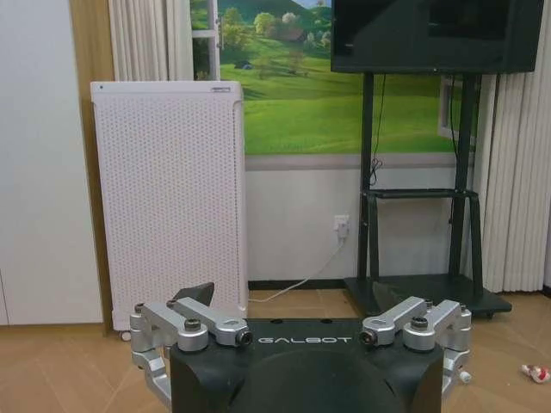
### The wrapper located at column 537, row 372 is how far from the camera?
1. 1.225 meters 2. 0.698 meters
1

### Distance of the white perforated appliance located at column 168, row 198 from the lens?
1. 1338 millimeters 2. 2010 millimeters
1

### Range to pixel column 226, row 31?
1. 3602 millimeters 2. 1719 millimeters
2

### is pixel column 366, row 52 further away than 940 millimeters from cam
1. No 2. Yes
2

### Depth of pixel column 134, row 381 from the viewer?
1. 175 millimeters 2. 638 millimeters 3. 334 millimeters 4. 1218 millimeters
4

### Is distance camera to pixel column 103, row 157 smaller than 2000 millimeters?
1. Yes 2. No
1

